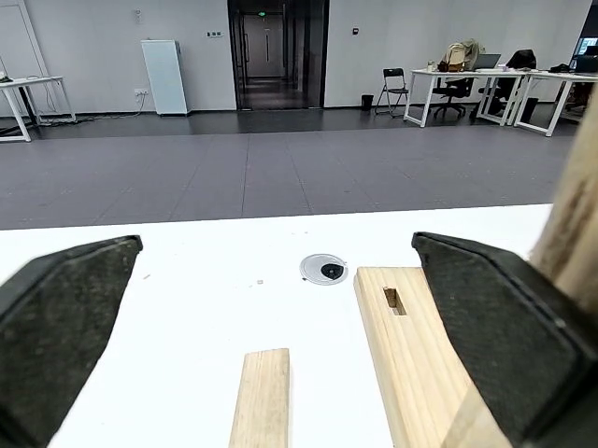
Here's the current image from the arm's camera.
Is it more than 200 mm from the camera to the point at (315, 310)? Yes.
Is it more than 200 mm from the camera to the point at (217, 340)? Yes.
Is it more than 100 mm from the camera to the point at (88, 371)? No.
